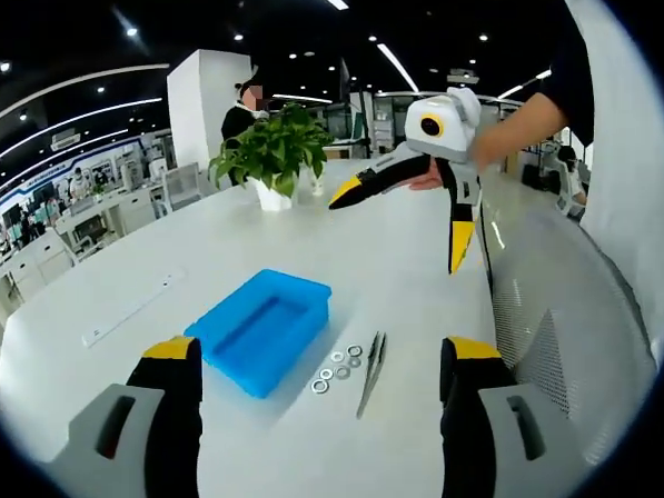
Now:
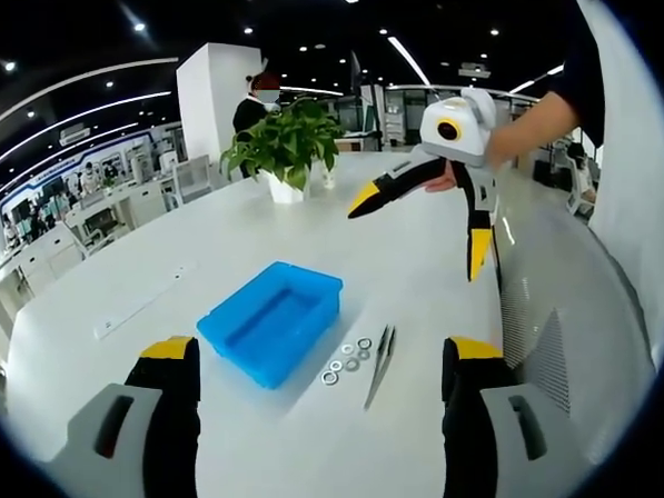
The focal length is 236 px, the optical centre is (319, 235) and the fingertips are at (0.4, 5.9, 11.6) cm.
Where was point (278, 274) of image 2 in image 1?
[266, 281]
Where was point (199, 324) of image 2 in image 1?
[187, 331]
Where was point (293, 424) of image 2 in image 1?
[285, 431]
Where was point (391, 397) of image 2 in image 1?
[383, 404]
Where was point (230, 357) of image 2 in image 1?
[218, 366]
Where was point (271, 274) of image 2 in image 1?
[259, 281]
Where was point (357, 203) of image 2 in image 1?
[338, 195]
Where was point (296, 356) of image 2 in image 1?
[285, 364]
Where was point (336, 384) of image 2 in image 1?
[327, 392]
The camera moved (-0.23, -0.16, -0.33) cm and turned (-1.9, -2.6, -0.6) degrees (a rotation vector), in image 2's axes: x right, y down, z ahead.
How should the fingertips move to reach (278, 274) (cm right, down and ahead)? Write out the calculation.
Match in image 1: (266, 281)
Lens distortion: small
With the camera's turn undone = (266, 281) rotated by (1.9, 2.6, 0.6) degrees = (277, 272)
Shift in y = 272 − 274 = -2 px, too small to triangulate
Depth by eye ≈ 36.3 cm
Right of the camera = (x − centre x) × depth / focal length = (278 − 319) × 36.3 / 236 = -6.3 cm
Down from the camera = (y − centre y) × depth / focal length = (274 − 235) × 36.3 / 236 = 6.0 cm
From the fingertips = (right, down, depth) − fingertips = (-6.3, 6.0, 36.3) − (0.4, 5.9, 11.6) = (-6.7, 0.1, 24.7) cm
Is that point where the fingertips would close? no
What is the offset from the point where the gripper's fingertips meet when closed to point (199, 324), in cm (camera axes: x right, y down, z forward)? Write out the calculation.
Match in image 1: (187, 331)
Lens distortion: too large to triangulate
Depth by eye ≈ 25.2 cm
Right of the camera ≈ -15.0 cm
Down from the camera ≈ 11.1 cm
From the fingertips = (right, down, depth) − fingertips = (-15.0, 11.1, 25.2) − (0.4, 5.9, 11.6) = (-15.4, 5.2, 13.6) cm
Is that point where the fingertips would close? no
